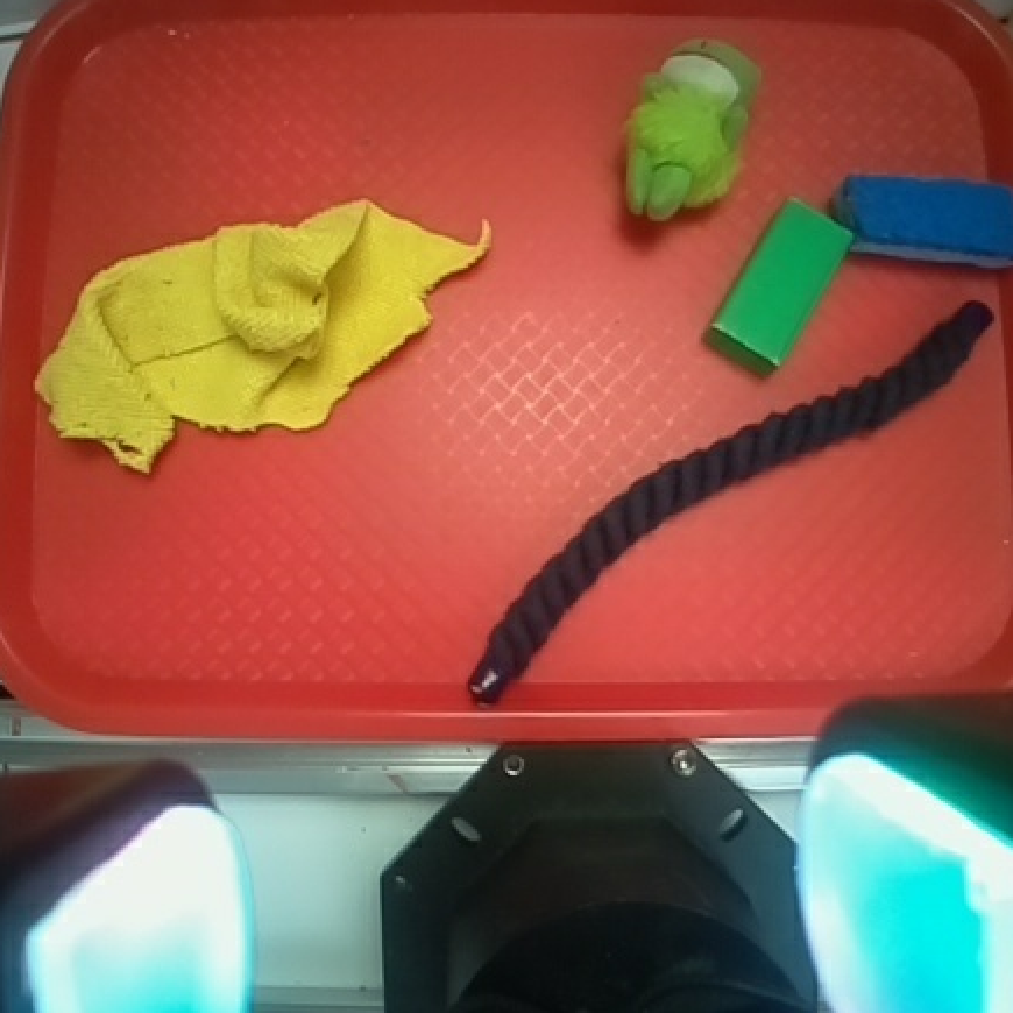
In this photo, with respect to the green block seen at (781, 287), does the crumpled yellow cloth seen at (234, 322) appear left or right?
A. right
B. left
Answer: B. left
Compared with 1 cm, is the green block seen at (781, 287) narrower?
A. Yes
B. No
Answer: B. No
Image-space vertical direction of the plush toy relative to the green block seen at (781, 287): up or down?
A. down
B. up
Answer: B. up
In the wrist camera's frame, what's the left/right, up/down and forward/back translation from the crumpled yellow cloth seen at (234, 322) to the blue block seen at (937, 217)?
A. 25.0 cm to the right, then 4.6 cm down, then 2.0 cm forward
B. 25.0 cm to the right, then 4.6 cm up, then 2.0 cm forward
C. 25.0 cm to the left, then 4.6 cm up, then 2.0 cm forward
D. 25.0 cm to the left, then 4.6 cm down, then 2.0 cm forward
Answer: B. 25.0 cm to the right, then 4.6 cm up, then 2.0 cm forward
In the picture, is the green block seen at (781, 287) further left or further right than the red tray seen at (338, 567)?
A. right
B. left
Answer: A. right
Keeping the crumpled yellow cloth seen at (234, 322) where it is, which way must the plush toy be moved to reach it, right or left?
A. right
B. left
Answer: B. left
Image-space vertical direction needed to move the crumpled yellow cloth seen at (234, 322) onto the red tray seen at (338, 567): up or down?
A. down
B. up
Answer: A. down
